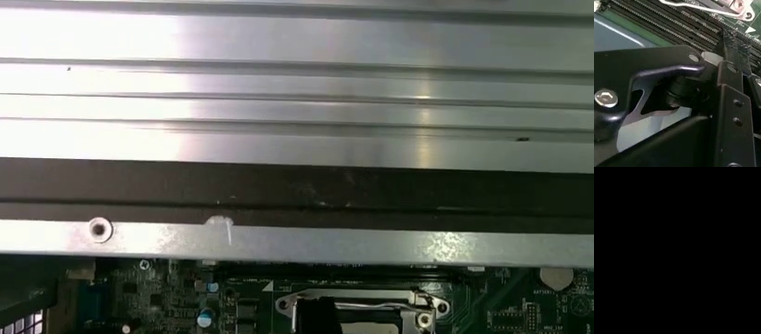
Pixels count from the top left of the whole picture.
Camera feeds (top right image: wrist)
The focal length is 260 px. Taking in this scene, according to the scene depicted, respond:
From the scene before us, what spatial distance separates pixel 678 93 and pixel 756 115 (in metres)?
0.03

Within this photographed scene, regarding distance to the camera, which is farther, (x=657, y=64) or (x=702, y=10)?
(x=702, y=10)

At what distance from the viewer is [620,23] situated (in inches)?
8.42

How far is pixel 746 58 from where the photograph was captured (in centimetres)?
14.0

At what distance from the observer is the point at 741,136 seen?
3.00 inches

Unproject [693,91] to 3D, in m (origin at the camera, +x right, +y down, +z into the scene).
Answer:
(0.007, 0.003, 0.112)

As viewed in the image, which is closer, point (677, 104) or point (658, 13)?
point (677, 104)

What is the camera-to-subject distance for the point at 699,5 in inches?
7.72

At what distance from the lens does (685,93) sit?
0.11m

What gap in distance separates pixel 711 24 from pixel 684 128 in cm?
13.5

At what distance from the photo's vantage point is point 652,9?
204mm

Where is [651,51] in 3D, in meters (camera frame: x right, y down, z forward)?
(-0.010, -0.013, 0.104)

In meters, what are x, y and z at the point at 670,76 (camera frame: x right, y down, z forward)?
(-0.003, -0.003, 0.103)

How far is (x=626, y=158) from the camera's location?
65 millimetres

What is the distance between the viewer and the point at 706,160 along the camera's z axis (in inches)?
2.78

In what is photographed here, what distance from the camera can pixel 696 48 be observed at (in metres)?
0.22

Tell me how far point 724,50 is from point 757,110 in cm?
4.8

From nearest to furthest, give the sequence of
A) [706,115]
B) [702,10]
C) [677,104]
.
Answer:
[706,115] < [677,104] < [702,10]

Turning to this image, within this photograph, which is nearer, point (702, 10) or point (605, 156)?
point (605, 156)

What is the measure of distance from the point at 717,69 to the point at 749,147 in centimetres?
5.3

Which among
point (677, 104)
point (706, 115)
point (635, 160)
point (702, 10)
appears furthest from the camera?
point (702, 10)

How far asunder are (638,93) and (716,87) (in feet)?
0.10
